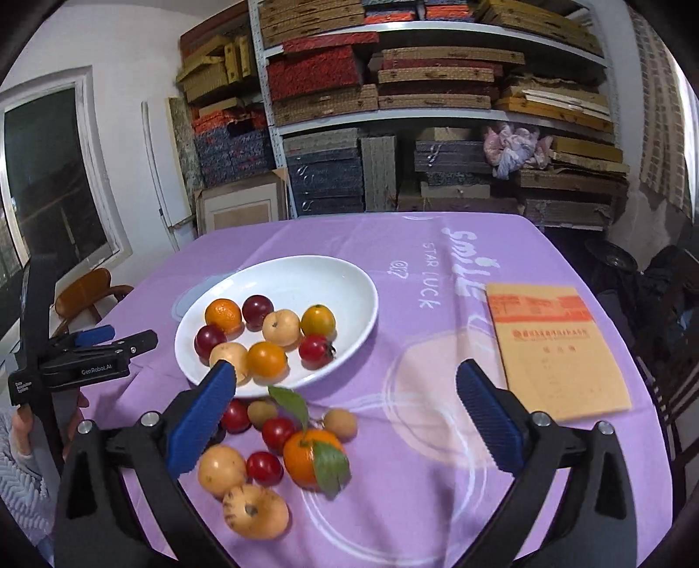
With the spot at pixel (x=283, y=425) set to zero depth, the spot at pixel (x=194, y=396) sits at -110 mm.
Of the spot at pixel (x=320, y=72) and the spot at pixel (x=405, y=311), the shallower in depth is the spot at pixel (x=405, y=311).
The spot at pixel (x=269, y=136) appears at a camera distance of 1270 mm.
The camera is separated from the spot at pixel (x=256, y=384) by 246 mm.
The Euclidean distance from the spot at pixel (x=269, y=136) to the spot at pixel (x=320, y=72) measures 494 mm.
